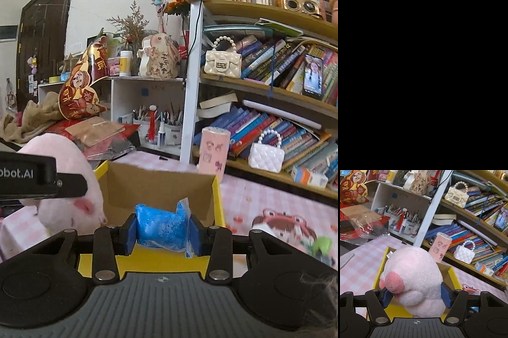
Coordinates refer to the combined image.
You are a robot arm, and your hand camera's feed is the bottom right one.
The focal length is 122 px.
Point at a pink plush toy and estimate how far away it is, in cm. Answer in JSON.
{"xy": [412, 273], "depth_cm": 11.8}
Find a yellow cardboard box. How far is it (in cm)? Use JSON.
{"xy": [453, 274], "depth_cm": 38.9}
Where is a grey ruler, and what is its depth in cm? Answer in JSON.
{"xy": [340, 266], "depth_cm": 36.9}
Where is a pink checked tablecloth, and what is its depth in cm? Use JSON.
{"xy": [352, 268], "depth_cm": 38.9}
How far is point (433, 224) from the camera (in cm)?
76.5
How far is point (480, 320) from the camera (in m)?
0.055
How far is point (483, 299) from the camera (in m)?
0.080
